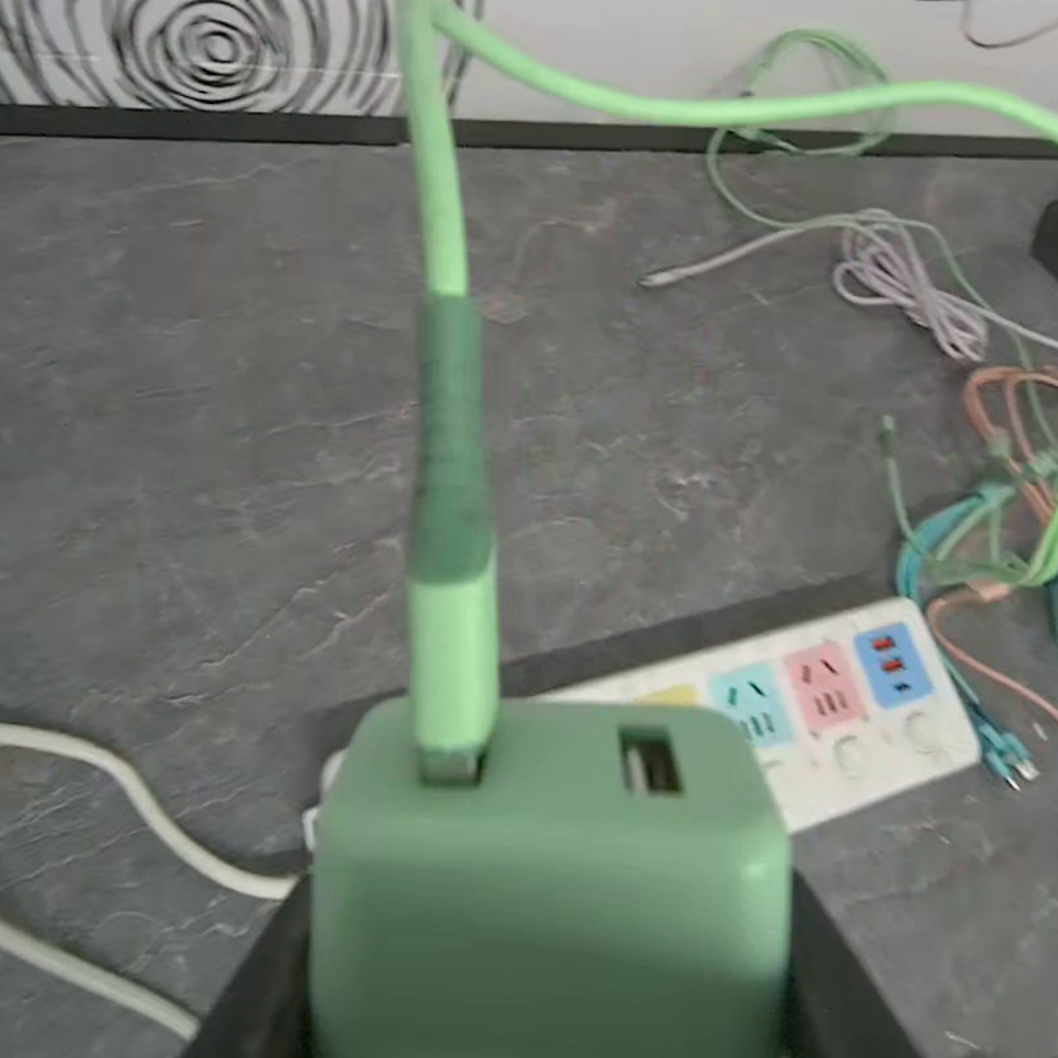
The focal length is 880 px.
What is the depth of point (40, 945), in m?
0.313
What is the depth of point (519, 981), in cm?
7.2
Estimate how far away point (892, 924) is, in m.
0.404
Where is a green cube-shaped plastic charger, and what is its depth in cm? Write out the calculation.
Pixel: (552, 920)
Edges: (312, 938), (787, 950)
Size in pixels = √((787 - 312)² + (950 - 938)²) = 475 px
Actual size ≈ 3.9 cm
Distance from the camera = focal length × actual size / size in pixels = 880 × 3.9 / 475 = 7.2 cm
